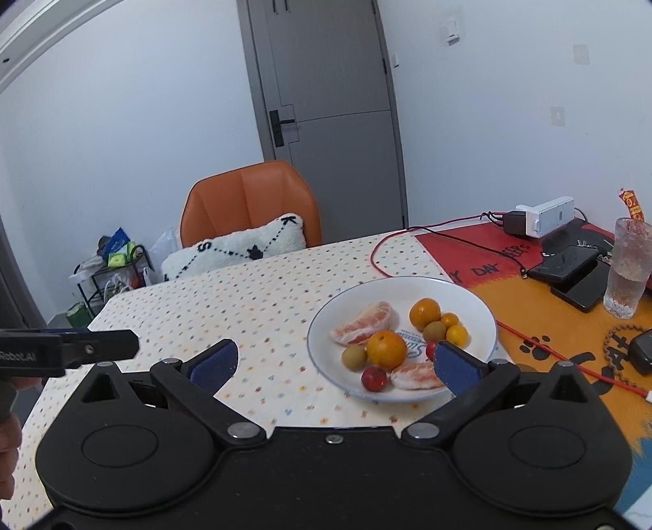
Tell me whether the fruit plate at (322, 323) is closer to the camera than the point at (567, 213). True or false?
true
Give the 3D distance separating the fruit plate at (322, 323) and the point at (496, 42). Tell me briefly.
roughly 101.5 cm
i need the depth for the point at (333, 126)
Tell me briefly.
177.7 cm, roughly.
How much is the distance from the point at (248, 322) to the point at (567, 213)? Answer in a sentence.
They're about 66.9 cm apart.
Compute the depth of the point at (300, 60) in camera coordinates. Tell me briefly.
157.1 cm from the camera.
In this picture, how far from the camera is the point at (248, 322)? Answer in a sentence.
The depth is 43.8 cm.
